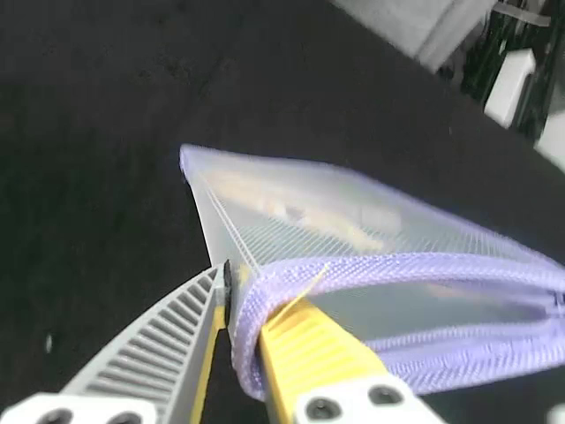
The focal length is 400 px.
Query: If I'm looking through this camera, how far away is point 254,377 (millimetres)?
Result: 109
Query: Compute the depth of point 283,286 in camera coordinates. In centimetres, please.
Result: 10.6
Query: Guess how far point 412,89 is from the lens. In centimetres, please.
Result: 31.0
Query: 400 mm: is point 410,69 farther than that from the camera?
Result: nope
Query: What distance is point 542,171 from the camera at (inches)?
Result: 13.2
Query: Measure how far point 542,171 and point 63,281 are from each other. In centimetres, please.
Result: 37.1
